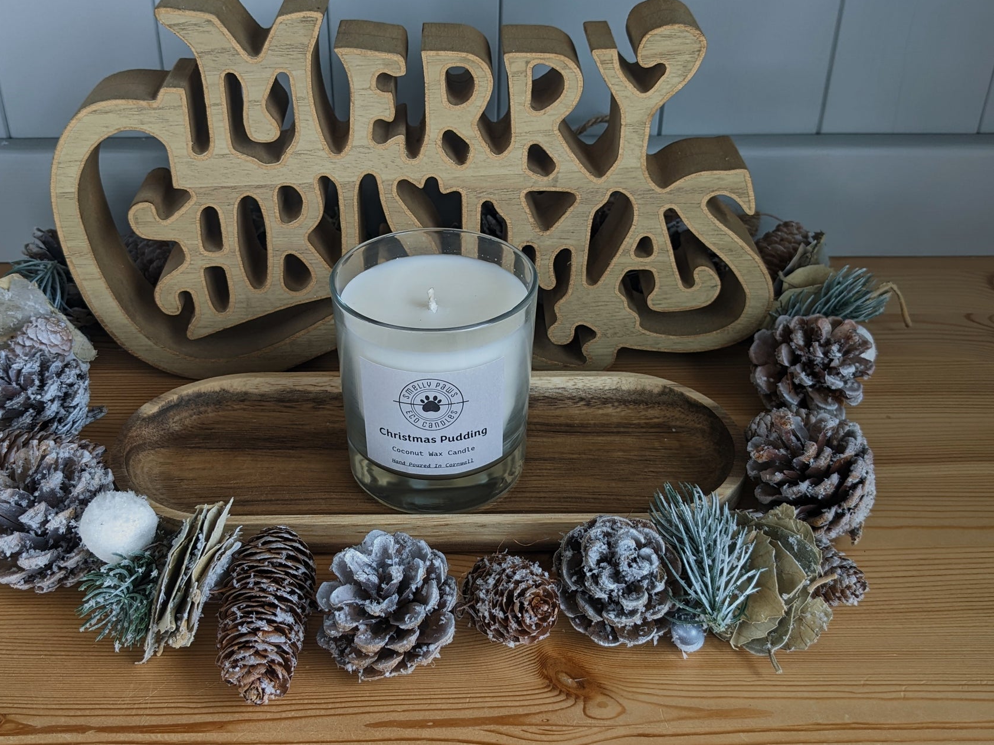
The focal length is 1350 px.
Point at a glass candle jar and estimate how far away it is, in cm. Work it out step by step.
Pixel: (435, 364)
Endpoints: (432, 229), (437, 511)
Span in the image = sqrt((437 - 432)^2 + (511 - 229)^2) = 282 px
Actual span: about 11.9 cm
Depth = focal length * actual span / span in the image = 1350 * 11.9 / 282 = 57.0 cm
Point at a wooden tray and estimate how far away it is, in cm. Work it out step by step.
Pixel: (327, 501)
Endpoints: (115, 459), (745, 455)
Span in the image = sqrt((745 - 115)^2 + (459 - 455)^2) = 630 px
Actual span: about 29.0 cm
Depth = focal length * actual span / span in the image = 1350 * 29.0 / 630 = 62.1 cm
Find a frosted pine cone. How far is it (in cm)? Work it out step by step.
Pixel: (265, 613)
Endpoints: (249, 701), (281, 526)
Span in the image = sqrt((281 - 249)^2 + (701 - 526)^2) = 178 px
Actual span: about 6.8 cm
Depth = focal length * actual span / span in the image = 1350 * 6.8 / 178 = 51.6 cm
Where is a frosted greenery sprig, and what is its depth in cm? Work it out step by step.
Pixel: (705, 556)
Endpoints: (679, 485), (730, 628)
Span in the image = sqrt((730 - 679)^2 + (628 - 485)^2) = 152 px
Actual span: about 5.9 cm
Depth = focal length * actual span / span in the image = 1350 * 5.9 / 152 = 52.4 cm
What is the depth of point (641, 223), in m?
0.64
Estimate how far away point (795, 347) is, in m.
0.62
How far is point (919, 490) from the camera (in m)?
0.60
